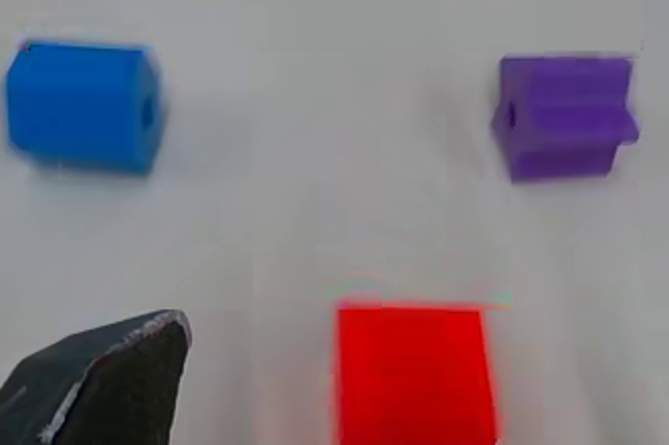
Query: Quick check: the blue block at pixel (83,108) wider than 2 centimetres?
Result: yes
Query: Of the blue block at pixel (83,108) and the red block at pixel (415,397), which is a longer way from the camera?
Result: the blue block
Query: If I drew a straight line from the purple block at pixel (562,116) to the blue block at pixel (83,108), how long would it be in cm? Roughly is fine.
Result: approximately 12 centimetres
